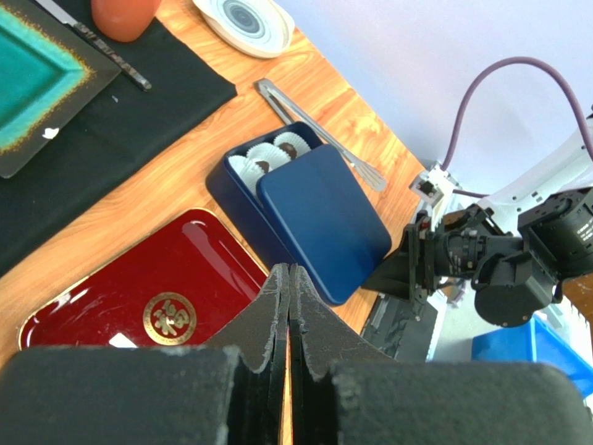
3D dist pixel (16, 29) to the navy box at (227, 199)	30 cm
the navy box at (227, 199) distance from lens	50 cm
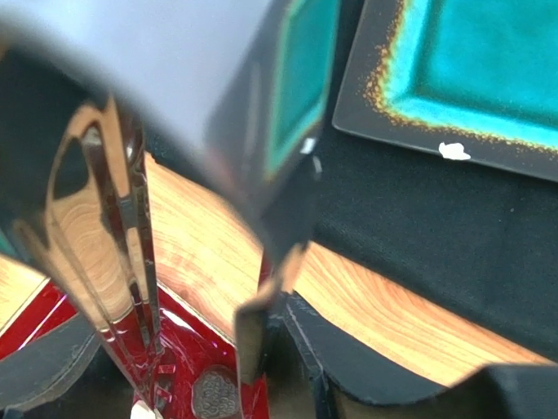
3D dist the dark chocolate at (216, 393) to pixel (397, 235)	13 cm
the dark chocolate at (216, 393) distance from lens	27 cm
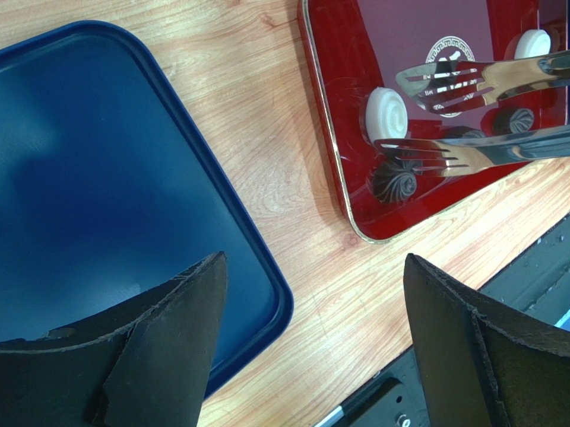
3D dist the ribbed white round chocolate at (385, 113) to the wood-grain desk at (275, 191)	8 cm
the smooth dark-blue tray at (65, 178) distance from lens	18 cm
